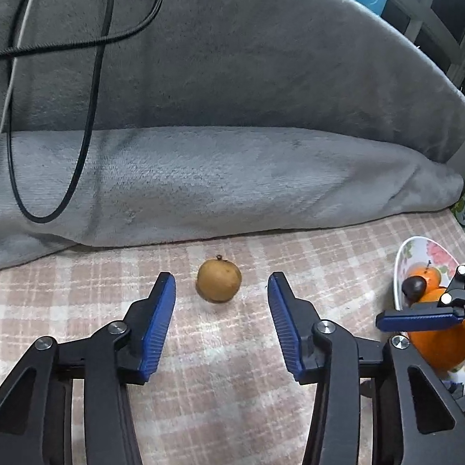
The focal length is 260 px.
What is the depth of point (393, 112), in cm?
22.2
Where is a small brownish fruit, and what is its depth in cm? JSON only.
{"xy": [218, 277], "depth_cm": 15.0}
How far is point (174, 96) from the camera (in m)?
0.158
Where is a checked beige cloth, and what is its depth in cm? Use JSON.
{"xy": [221, 408], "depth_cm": 11.7}
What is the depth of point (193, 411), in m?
0.113
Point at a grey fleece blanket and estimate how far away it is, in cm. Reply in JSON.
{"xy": [251, 47], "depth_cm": 14.3}
